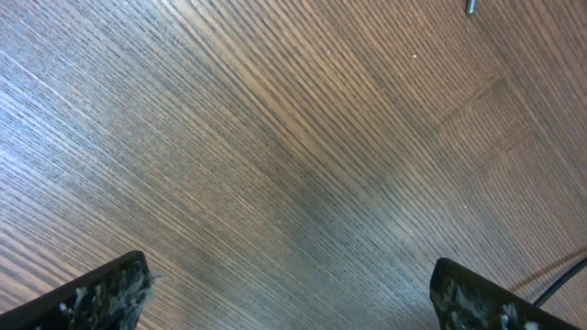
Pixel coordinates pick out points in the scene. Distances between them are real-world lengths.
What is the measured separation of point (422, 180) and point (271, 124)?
0.09 meters

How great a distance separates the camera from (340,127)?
0.470ft

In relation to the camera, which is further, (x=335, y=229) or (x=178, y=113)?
(x=335, y=229)

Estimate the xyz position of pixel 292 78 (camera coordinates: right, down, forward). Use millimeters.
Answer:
(-1, -39, 134)

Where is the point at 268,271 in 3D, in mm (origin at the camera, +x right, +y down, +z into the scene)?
(-14, 57, 161)

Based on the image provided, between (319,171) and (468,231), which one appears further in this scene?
(468,231)

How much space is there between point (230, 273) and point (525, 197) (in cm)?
17.2

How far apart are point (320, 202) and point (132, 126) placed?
0.311 feet

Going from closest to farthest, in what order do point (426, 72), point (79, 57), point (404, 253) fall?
point (79, 57) < point (426, 72) < point (404, 253)

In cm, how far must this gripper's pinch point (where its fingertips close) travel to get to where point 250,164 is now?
6.2

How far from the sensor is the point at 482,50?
0.14 meters

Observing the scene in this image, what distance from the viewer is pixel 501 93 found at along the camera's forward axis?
15.0cm

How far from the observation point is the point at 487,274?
0.18 meters

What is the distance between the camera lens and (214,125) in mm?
135

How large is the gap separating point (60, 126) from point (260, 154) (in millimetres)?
87

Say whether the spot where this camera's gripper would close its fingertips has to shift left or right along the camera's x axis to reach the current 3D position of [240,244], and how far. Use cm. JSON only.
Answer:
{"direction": "left", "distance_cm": 2.7}

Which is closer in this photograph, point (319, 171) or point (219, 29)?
point (219, 29)

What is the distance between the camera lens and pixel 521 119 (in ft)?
0.51

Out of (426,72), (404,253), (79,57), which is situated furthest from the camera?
(404,253)

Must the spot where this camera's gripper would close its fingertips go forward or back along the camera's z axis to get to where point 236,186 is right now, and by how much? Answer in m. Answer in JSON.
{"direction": "forward", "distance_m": 0.049}

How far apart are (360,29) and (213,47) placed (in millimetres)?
65

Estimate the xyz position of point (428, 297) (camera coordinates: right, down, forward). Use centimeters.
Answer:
(8.2, 8.1, 18.1)

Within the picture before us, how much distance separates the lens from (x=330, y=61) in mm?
134

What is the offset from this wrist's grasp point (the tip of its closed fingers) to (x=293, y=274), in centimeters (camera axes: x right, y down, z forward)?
(0.0, 2.6, 6.8)

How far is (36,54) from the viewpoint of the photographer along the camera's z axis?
0.12m

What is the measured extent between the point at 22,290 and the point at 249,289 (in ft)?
0.36

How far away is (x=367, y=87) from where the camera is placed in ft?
0.46
